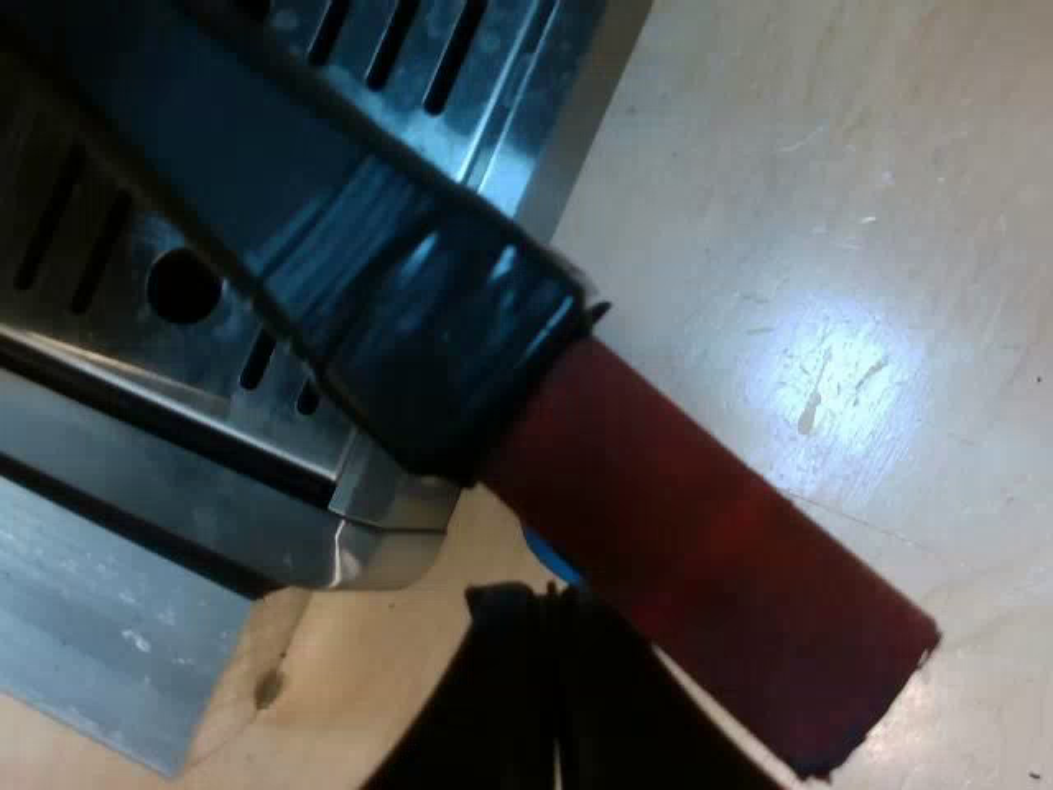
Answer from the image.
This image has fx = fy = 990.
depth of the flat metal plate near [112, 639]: 25.8 cm.
